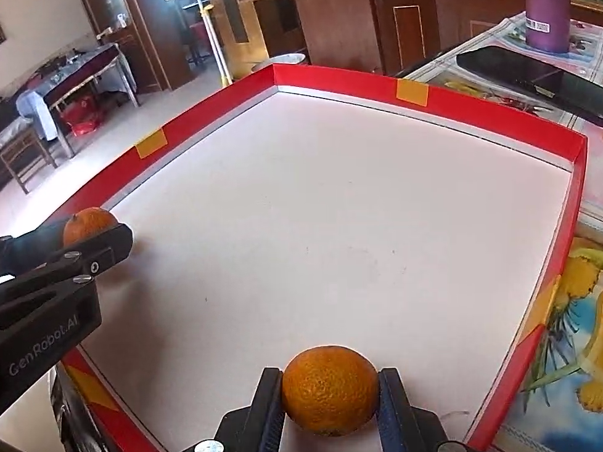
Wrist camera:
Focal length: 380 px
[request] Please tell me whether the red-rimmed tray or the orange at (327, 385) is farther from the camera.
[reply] the red-rimmed tray
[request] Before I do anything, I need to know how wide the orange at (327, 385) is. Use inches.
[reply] 1.1 inches
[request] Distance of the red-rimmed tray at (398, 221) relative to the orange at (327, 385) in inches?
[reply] 4.2 inches
